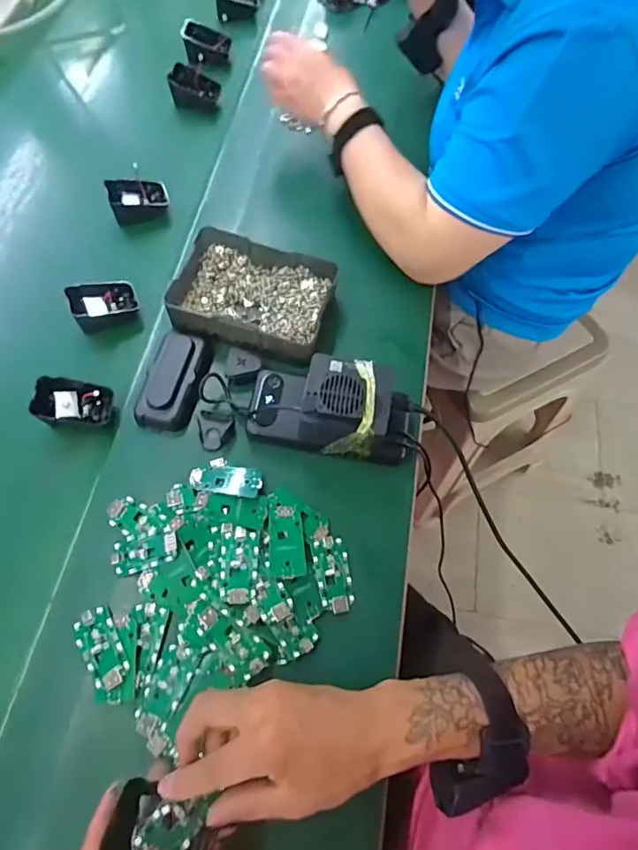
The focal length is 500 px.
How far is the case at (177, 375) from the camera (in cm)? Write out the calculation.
Endpoints: (191, 335), (156, 430)
Real span ≈ 10.1 cm
Span in pixels = √((191 - 156)² + (430 - 335)²) = 101 px
Depth = focal length × real span / span in pixels = 500 × 10.1 / 101 = 50.0 cm
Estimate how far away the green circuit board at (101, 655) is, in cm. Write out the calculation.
Endpoints: (90, 609), (127, 703)
Real span ≈ 8.0 cm
Span in pixels = √((127 - 90)² + (703 - 609)²) = 101 px
Depth = focal length × real span / span in pixels = 500 × 8.0 / 101 = 39.6 cm
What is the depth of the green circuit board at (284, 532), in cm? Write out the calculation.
Endpoints: (282, 494), (288, 580)
Real span ≈ 7.7 cm
Span in pixels = √((288 - 282)² + (580 - 494)²) = 86 px
Depth = focal length × real span / span in pixels = 500 × 7.7 / 86 = 44.8 cm
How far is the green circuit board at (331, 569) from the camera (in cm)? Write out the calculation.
Endpoints: (324, 535), (339, 614)
Real span ≈ 7.1 cm
Span in pixels = √((339 - 324)² + (614 - 535)²) = 80 px
Depth = focal length × real span / span in pixels = 500 × 7.1 / 80 = 44.4 cm
